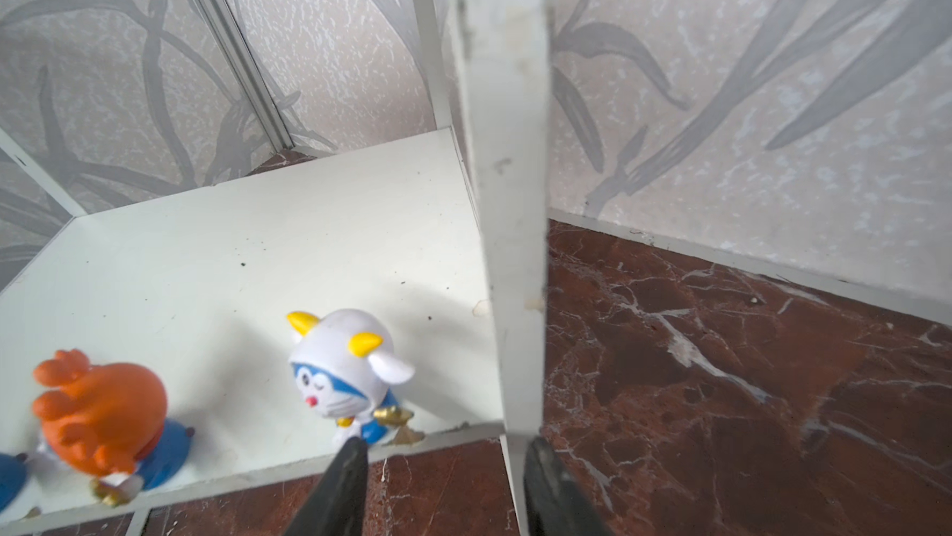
Prompt: With depth held fixed, what translation aligns the gripper with the white-hooded figurine at (345,362)?
Response: 2.4 centimeters left, 2.0 centimeters up

Prompt: Tell me how much farther the gripper must advance to line up with the white-hooded figurine at (345,362).
Response: 1.0 centimeters

